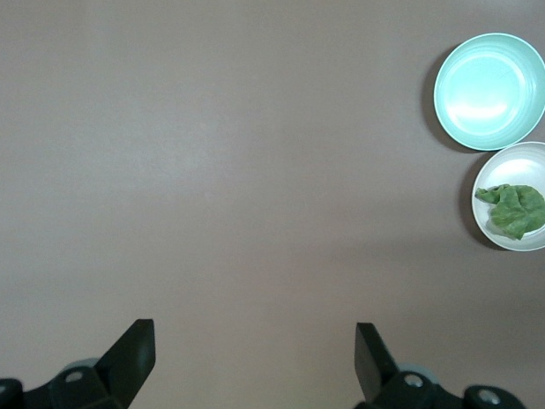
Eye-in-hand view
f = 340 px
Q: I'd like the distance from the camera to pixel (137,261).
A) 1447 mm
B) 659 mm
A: B) 659 mm
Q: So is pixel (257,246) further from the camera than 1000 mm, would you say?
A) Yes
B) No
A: B) No
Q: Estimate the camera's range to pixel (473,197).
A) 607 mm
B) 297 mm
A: A) 607 mm
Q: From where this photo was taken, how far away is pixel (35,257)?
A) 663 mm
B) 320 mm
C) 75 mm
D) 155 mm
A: A) 663 mm
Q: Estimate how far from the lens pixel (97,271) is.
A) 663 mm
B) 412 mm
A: A) 663 mm
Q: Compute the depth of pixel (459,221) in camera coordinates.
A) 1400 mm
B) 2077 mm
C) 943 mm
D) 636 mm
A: D) 636 mm
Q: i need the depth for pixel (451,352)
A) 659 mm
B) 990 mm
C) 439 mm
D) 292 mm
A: A) 659 mm
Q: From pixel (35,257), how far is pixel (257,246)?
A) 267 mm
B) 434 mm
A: B) 434 mm
